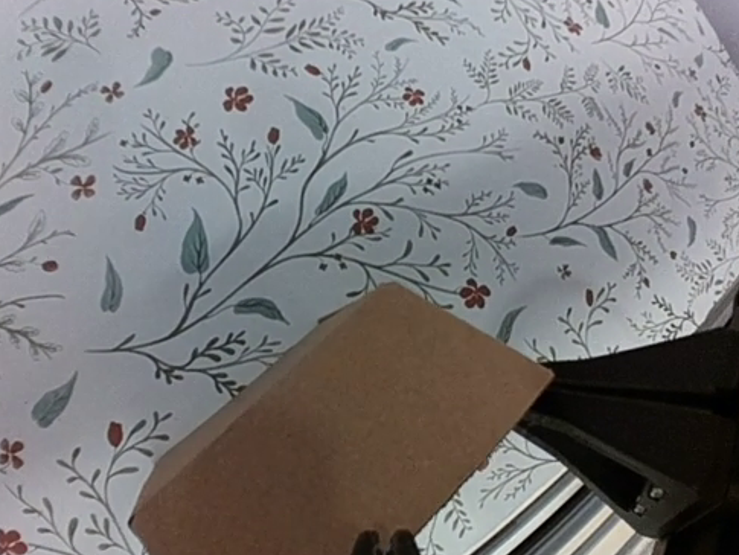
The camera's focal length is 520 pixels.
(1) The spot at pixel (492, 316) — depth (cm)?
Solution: 28.8 cm
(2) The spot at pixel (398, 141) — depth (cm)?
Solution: 29.0 cm
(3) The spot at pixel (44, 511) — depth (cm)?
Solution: 19.4 cm
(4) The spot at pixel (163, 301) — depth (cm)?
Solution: 23.3 cm
